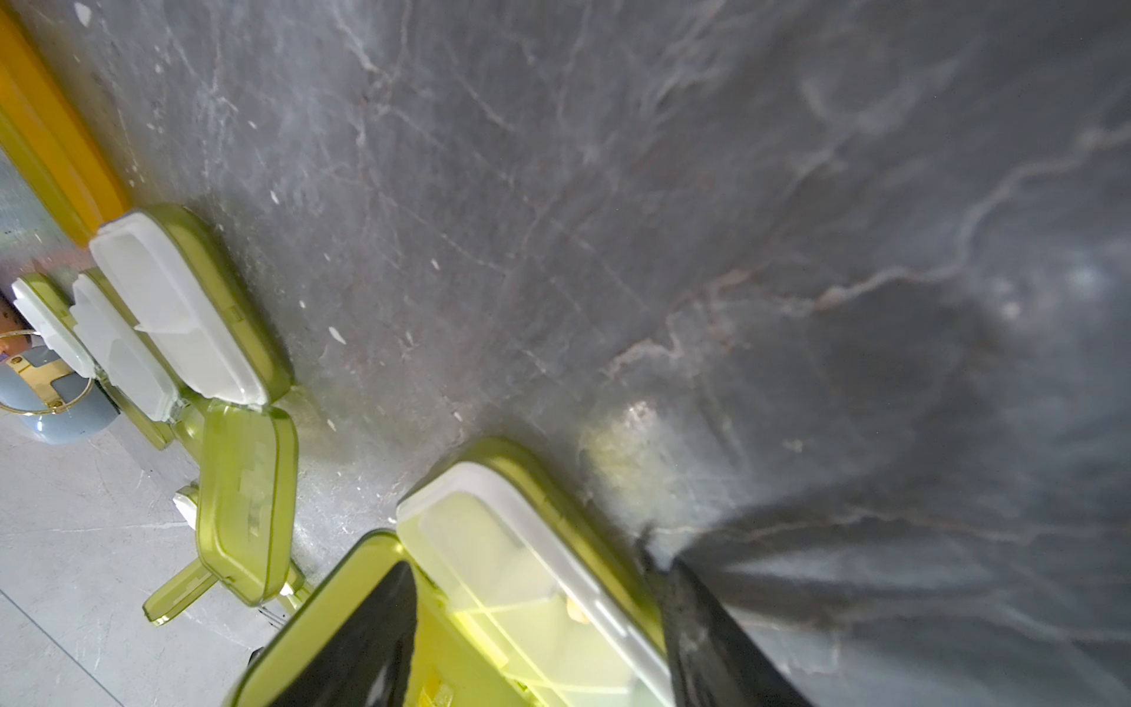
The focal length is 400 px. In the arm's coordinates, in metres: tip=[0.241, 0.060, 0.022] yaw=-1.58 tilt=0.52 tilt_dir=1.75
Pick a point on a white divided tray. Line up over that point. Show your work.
White divided tray: pixel (519, 575)
Going straight down, the gripper lands at: (550, 577)
Error right in the image: about -0.009 m
Error up in the image: about -0.005 m
Image right, in the arm's axes = (cos(yaw), sin(yaw)) = (cos(-1.58), sin(-1.58)) = (-0.009, -1.000)
Image up, in the arm's axes = (-sin(yaw), cos(yaw)) = (1.000, -0.009)
Move = error right * image right + error up * image up = -0.009 * (-0.009, -1.000) + (-0.005) * (1.000, -0.009) = (-0.005, 0.009) m
Goal = tip + move = (0.241, 0.060) + (-0.005, 0.009) = (0.236, 0.069) m
Length of the move = sqrt((-0.005)^2 + 0.009^2) = 0.010 m
Lined up before the move (within 0.02 m)? 0.010 < 0.02, so yes
